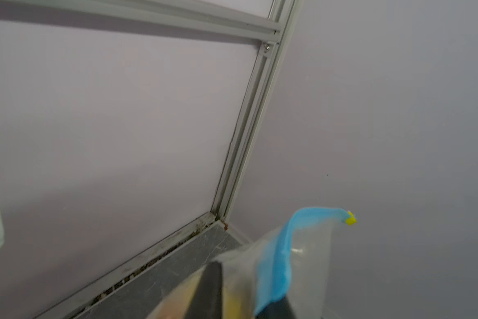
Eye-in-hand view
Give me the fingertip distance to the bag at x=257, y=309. About 2.4 centimetres
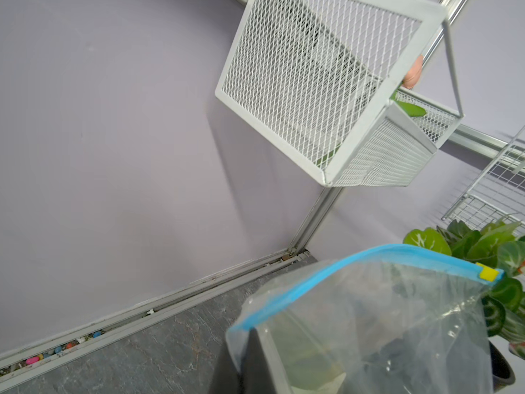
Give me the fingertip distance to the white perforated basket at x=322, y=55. About 18.5 centimetres
